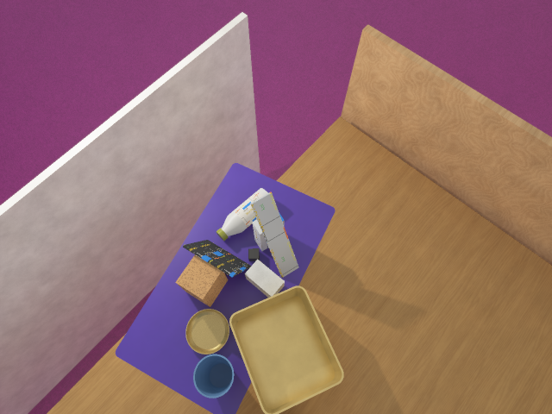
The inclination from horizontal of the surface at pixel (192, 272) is 0°.
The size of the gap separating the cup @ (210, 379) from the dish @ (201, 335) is 1.9 cm.
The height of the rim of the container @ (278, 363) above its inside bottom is 10.0 cm.
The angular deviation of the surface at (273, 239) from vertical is 31°.
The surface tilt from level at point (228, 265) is 63°.
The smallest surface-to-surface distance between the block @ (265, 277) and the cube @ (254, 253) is 0.8 cm.
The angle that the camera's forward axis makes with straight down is 23°.
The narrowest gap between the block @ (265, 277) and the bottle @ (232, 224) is 8.4 cm.
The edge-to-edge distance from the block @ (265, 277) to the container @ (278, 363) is 0.8 cm.
